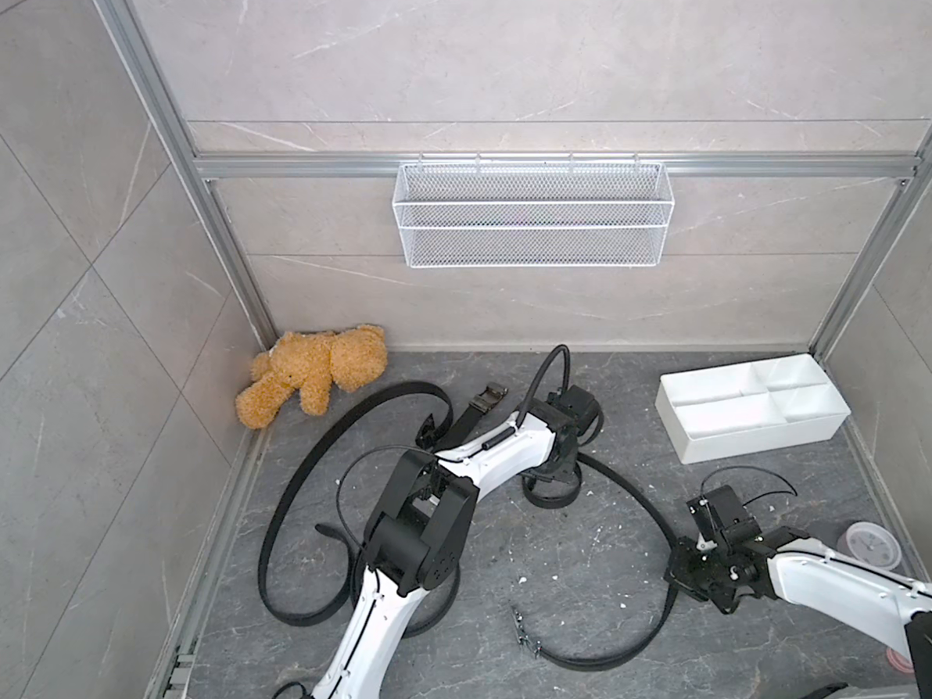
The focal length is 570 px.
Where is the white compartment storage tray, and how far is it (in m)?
(717, 412), 1.080 m
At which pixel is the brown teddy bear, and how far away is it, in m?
(349, 359), 1.081 m
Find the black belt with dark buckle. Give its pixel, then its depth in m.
(442, 434), 1.073 m
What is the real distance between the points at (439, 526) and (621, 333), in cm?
78.5
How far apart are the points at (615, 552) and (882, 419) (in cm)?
59.8
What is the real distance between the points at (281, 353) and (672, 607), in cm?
82.5
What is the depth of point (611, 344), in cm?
127.1
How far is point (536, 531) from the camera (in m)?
0.967
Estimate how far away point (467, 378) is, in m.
1.191
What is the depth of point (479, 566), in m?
0.928
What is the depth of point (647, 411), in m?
1.134
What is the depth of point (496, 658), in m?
0.837
